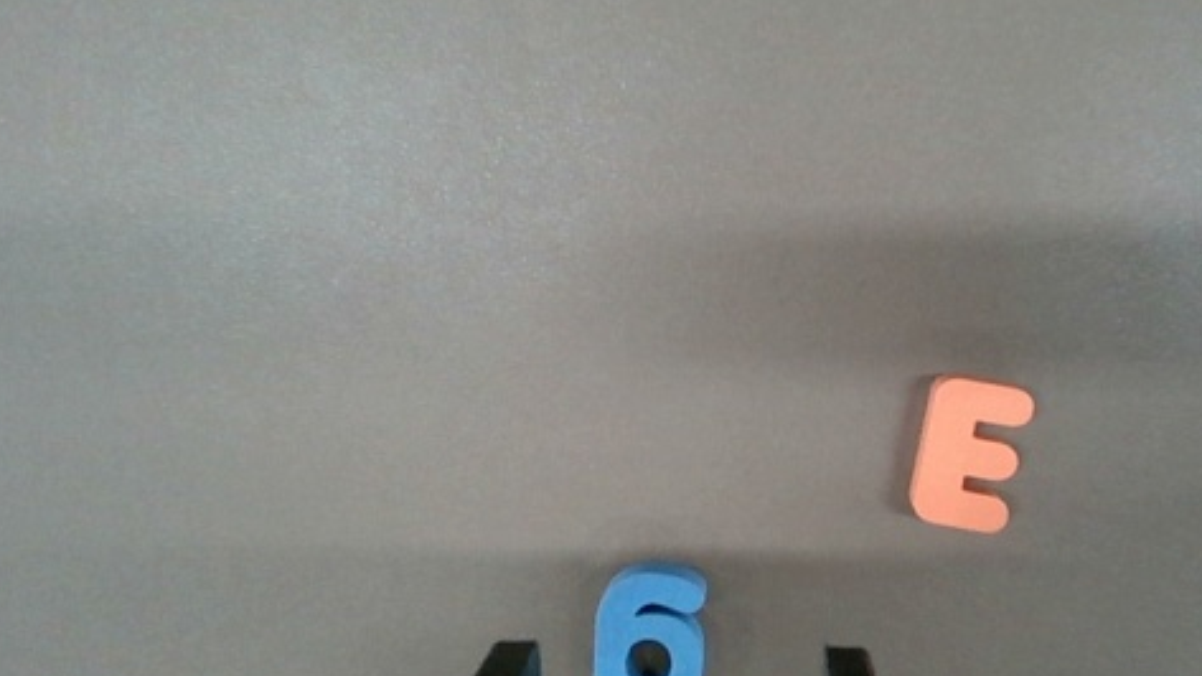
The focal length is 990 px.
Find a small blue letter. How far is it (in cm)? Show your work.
Pixel: (649, 636)
Endpoints: (597, 638), (703, 641)
Apparent span = √((703 - 597)² + (641 - 638)²) = 106 px
Real span ≈ 2.3 cm
Distance = focal length × real span / apparent span = 990 × 2.3 / 106 = 21.5 cm
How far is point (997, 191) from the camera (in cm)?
20.8
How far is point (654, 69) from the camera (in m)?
0.205
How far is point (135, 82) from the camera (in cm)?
20.6
